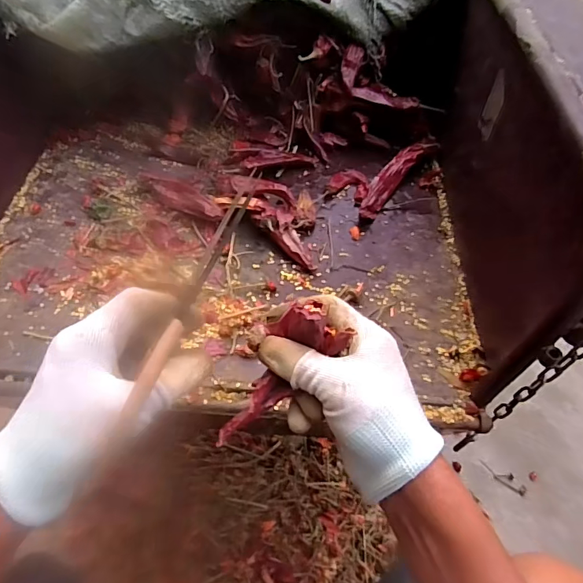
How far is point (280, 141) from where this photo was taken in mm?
609

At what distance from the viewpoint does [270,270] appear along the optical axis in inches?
19.20

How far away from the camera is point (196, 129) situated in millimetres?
611

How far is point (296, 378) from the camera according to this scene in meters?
0.271

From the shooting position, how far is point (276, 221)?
1.628 feet

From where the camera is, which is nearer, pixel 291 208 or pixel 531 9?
pixel 531 9

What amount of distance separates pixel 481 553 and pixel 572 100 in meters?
0.297

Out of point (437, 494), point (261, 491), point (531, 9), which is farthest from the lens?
point (261, 491)

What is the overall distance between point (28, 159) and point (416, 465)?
1.868ft

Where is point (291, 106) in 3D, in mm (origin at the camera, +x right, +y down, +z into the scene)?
(0, -262, 621)

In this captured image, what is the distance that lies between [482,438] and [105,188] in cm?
74.1

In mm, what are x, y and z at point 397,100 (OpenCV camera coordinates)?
(143, -260, 594)

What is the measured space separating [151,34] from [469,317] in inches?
18.50

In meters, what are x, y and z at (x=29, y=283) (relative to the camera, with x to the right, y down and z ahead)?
(-0.274, -0.009, 0.457)

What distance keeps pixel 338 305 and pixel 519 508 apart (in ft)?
2.230

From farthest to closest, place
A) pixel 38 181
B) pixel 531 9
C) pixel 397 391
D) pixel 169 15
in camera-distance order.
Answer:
pixel 38 181, pixel 169 15, pixel 531 9, pixel 397 391

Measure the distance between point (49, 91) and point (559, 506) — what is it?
101.8cm

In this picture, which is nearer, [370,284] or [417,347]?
[417,347]

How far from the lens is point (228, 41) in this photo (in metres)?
0.538

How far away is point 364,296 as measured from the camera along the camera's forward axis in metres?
0.472

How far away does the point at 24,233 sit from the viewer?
496mm

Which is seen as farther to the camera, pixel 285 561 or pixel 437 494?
pixel 285 561

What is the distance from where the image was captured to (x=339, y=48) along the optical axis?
1.848ft
